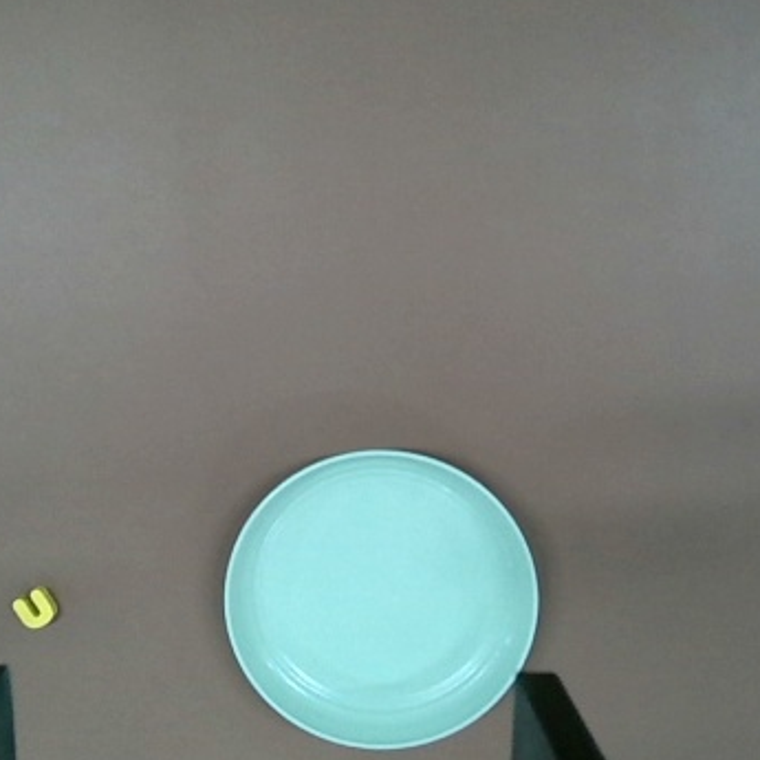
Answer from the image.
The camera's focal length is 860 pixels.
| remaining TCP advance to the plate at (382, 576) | 38 centimetres |
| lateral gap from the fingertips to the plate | 5 centimetres to the right |
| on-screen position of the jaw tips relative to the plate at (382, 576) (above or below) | below |
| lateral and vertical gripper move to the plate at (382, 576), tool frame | 5 centimetres to the right; 11 centimetres down |
